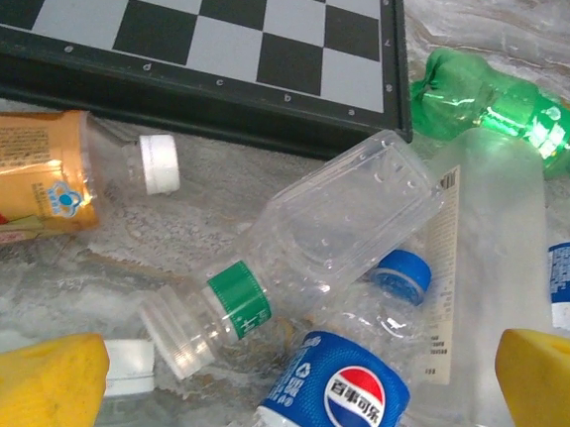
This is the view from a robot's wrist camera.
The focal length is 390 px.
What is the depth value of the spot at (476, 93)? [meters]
0.248 m

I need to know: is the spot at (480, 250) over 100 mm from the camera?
Yes

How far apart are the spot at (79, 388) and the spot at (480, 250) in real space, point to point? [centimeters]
20.0 cm

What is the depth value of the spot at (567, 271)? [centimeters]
23.1 cm

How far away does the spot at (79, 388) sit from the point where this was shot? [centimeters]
8.5 cm

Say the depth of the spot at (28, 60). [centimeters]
19.8 cm

